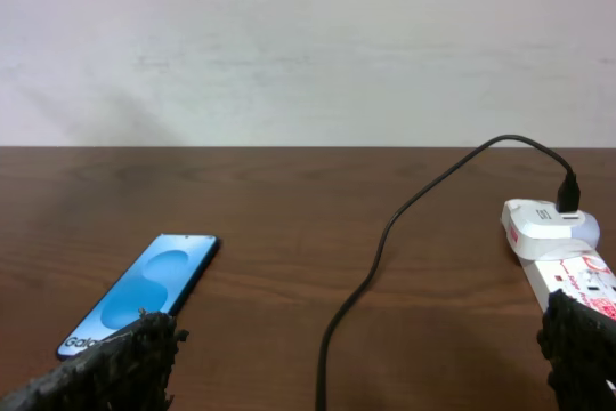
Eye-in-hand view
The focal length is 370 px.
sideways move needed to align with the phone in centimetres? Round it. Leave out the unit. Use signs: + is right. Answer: -18
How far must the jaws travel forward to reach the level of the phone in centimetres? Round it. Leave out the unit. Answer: 21
